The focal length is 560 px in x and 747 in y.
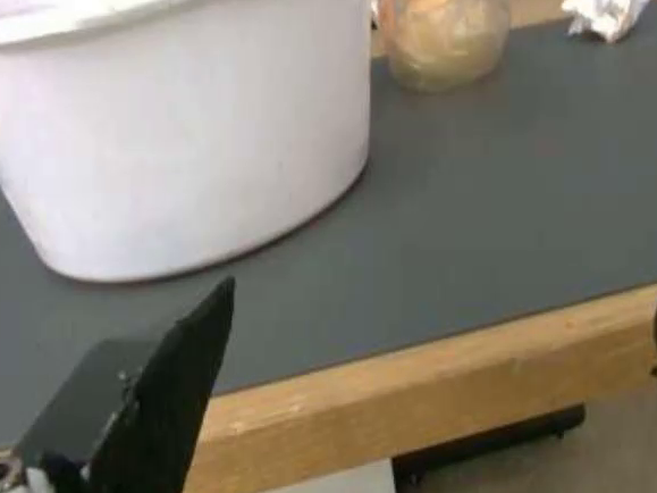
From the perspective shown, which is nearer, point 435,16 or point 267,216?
point 267,216

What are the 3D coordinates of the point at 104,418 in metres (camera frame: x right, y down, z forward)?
(-0.033, 0.019, 0.085)

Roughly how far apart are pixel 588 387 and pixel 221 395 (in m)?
0.120

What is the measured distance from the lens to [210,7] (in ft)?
0.673

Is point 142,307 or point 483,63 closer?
point 142,307

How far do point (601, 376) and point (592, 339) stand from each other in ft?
0.040

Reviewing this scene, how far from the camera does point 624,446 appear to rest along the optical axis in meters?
1.160

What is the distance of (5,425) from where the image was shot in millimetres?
194

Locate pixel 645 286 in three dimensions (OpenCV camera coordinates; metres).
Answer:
(0.109, 0.010, 0.178)

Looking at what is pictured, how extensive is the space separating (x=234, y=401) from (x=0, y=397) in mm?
92

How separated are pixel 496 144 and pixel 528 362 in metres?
0.159

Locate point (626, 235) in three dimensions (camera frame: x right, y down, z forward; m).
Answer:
(0.117, -0.004, 0.205)

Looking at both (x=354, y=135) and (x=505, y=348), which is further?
(x=354, y=135)

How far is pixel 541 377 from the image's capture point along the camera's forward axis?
0.169 m

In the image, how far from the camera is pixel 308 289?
0.727ft

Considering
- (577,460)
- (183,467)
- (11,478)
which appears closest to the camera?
(11,478)

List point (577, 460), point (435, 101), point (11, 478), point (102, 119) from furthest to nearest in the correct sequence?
1. point (577, 460)
2. point (435, 101)
3. point (102, 119)
4. point (11, 478)

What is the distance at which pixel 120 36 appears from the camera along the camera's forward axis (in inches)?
7.84

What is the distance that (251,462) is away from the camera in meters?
0.169

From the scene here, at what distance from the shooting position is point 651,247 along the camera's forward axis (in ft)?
0.643

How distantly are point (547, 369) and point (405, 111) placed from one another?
231 mm

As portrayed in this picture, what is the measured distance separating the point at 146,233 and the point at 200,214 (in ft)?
0.073

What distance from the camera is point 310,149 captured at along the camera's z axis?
0.249 metres
